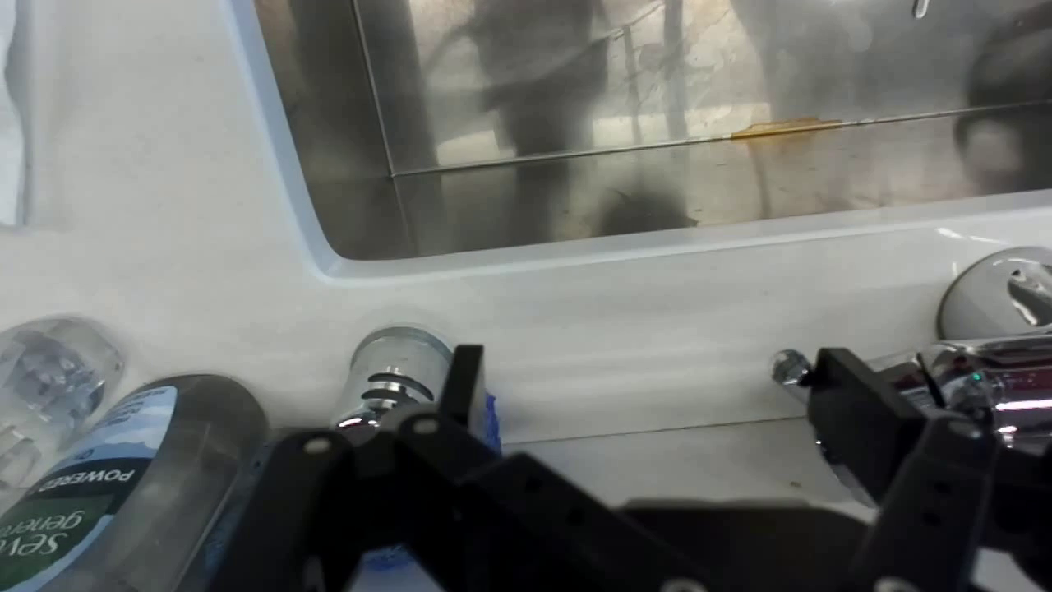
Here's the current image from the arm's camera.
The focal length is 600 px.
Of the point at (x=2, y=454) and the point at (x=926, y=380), the point at (x=2, y=454) is lower.
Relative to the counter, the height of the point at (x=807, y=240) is 0.000 m.
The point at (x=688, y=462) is 0.019 m above the counter.
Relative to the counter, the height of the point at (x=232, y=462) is 0.034 m.
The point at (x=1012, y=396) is 0.074 m above the counter.
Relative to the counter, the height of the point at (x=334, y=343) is 0.000 m.
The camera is 0.222 m above the counter.
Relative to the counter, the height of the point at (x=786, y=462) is 0.025 m.
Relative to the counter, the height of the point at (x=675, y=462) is 0.019 m.
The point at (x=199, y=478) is 0.052 m above the counter.
